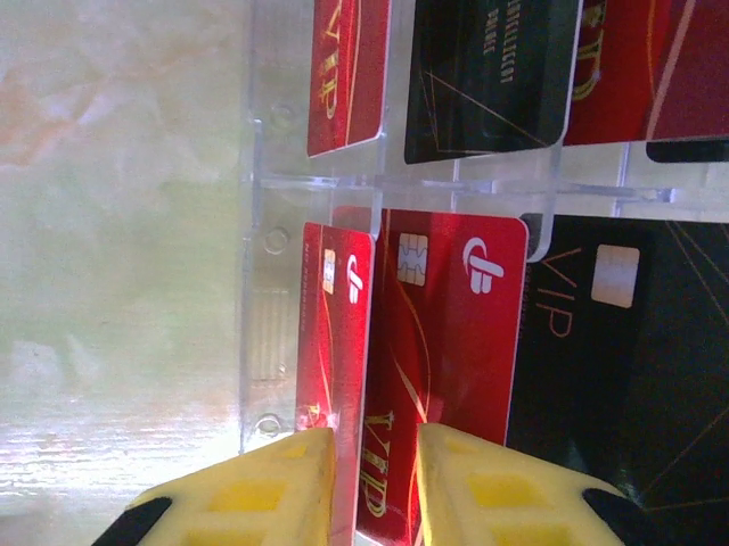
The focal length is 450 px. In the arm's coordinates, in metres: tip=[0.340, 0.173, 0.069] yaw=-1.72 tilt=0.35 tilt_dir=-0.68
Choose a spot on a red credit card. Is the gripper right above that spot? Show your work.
Red credit card: pixel (337, 255)
Where the gripper would land: (364, 418)
Offset right in the image ≈ -0.005 m
Offset up in the image ≈ 0.039 m
Image right, in the arm's axes = (cos(yaw), sin(yaw)) = (cos(-1.72), sin(-1.72)) = (-0.149, -0.989)
Image up, in the arm's axes = (-sin(yaw), cos(yaw)) = (0.989, -0.149)
Move = offset right * image right + offset up * image up = -0.005 * (-0.149, -0.989) + 0.039 * (0.989, -0.149) = (0.039, -0.001) m
Target = tip + move = (0.340, 0.173) + (0.039, -0.001) = (0.379, 0.172) m
Distance to move = sqrt(0.039^2 + (-0.001)^2) = 0.039 m
Lined up (within 0.02 m)? 0.039 >= 0.02, so no
